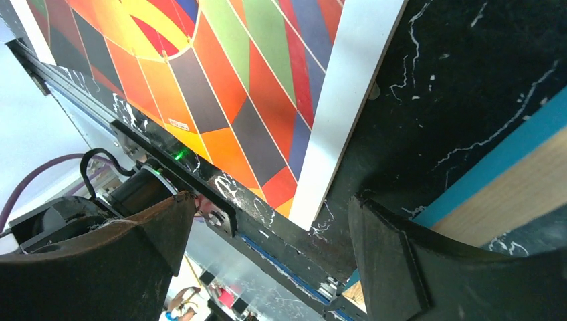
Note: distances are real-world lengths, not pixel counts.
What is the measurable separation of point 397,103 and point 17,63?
0.543 meters

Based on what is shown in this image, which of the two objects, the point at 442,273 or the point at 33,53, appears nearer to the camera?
the point at 442,273

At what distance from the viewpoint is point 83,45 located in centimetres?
24.0

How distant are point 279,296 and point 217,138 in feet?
0.986

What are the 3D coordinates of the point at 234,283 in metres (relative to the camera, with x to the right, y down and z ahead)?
(-0.101, 0.243, 0.586)

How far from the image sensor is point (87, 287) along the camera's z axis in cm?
6.7

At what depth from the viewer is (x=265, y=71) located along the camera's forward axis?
128mm

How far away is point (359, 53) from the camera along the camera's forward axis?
0.096 meters

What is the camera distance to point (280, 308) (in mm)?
467

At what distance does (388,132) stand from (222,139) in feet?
0.387

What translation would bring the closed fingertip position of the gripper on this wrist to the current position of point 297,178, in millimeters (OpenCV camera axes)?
(16, -9, 21)

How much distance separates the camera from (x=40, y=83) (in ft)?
1.491

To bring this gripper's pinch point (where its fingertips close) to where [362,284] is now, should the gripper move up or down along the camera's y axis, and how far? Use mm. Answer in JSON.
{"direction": "down", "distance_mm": 34}

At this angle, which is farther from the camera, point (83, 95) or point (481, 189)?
point (83, 95)

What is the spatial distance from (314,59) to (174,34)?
8.7cm

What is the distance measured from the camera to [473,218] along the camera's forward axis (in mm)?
90

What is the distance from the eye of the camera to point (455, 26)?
0.077m

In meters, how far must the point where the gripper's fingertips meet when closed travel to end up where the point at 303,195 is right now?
0.036

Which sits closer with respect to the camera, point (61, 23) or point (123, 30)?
point (123, 30)

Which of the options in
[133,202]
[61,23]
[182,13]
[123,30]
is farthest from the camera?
[133,202]

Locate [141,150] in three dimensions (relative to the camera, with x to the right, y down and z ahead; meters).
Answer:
(-0.168, -0.016, 0.339)

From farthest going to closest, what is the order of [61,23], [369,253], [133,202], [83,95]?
[83,95], [133,202], [61,23], [369,253]

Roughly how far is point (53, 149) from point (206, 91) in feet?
1.714

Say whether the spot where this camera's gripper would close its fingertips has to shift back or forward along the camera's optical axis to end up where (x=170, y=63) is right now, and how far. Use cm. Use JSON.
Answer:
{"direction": "forward", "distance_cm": 2.5}

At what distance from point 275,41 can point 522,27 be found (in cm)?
7.8

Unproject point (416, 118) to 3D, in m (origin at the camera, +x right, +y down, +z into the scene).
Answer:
(0.047, -0.016, 0.102)

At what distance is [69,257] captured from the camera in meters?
0.063
